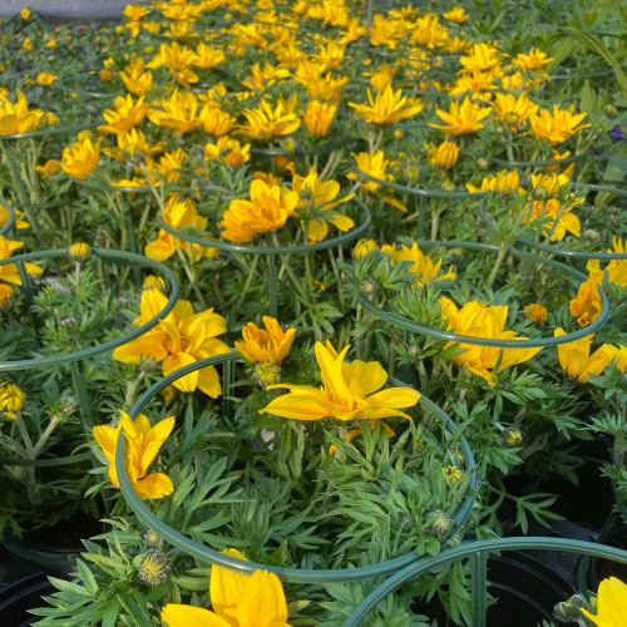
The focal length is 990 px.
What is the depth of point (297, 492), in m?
0.49
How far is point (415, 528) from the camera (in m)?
0.37
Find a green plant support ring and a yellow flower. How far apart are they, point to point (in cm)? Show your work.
Green plant support ring: at (253, 566), depth ≈ 35.0 cm
Yellow flower: at (342, 391), depth ≈ 42.1 cm
Gap in the image plane ≈ 6.5 cm
Depth gap = 42.1 − 35.0 = 7.1 cm
Distance = √(gap in the image plane² + depth gap²) = √(6.5² + 7.1²) = 9.6 cm
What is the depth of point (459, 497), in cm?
38.2
